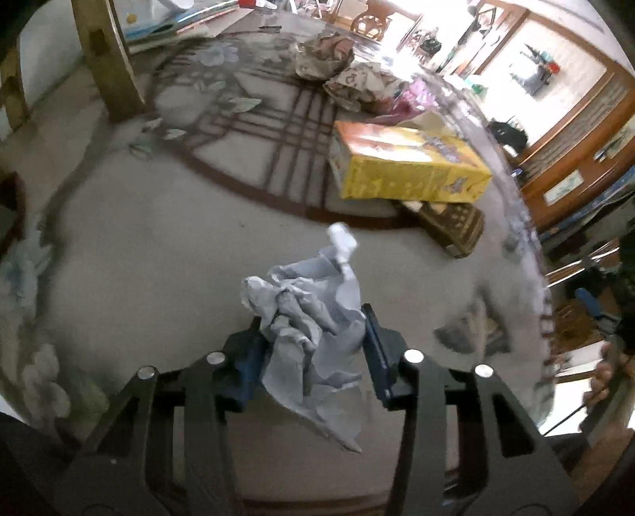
**The pink wrapper at [417, 93] — depth? (Unit: centimetres)**
26.5 centimetres

**Which one's further back, point [516, 257] or the patterned table at [158, 246]?**
point [516, 257]

**Estimate how far from the lens point [145, 78] is. (Unit: centimetres)**
18.1 centimetres

**Looking at this photo, what's the depth of the yellow carton at [404, 162]? (Unit: centimetres)**
14.9 centimetres

**Compare the depth of the crumpled white tissue at [310, 317] and the brown box at [456, 226]. Which is farther?**
the brown box

